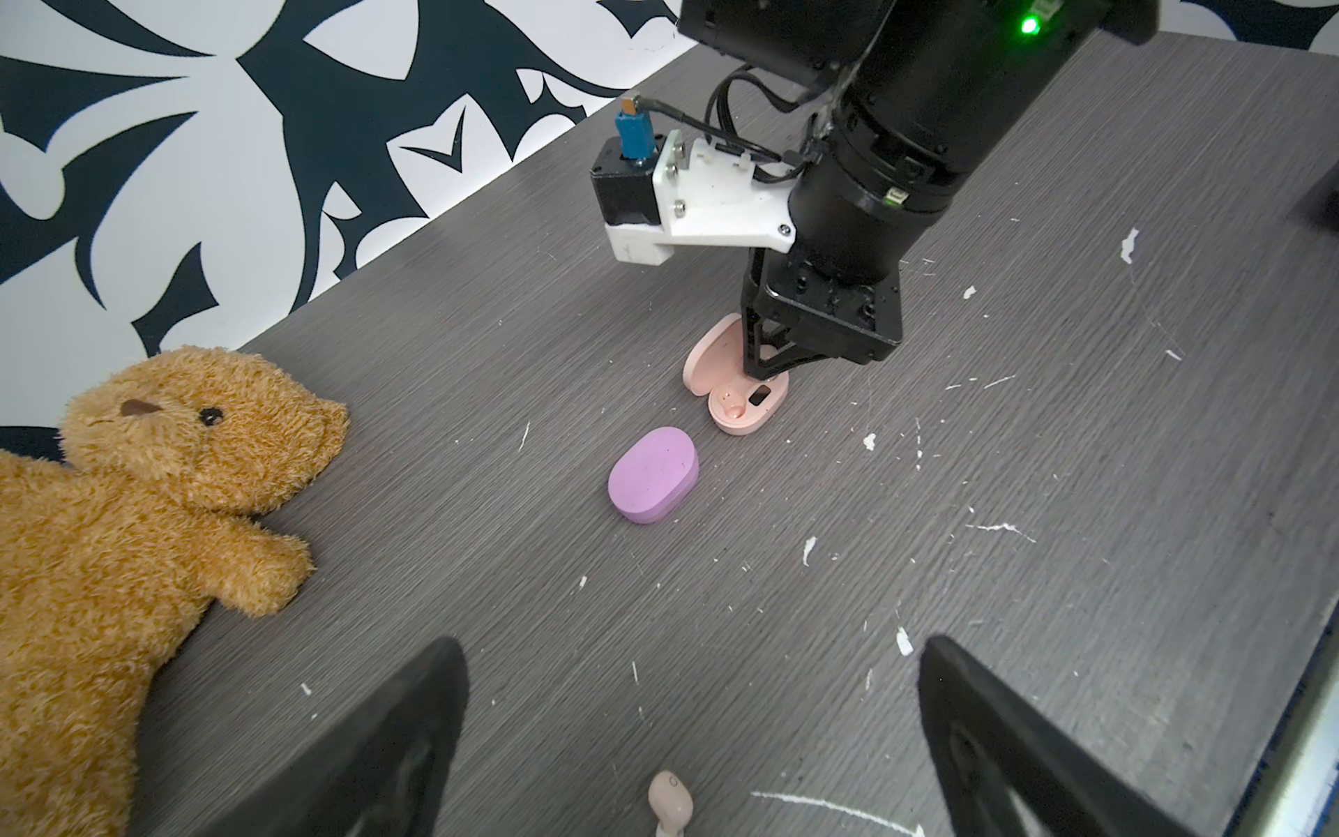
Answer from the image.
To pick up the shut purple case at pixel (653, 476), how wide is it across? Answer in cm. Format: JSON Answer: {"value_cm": 5.9}
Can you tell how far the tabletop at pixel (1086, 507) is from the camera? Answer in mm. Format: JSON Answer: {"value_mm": 250}
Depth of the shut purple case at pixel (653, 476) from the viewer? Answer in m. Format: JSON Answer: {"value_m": 0.281}
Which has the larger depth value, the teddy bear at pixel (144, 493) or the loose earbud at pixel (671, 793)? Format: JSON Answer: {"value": "teddy bear"}
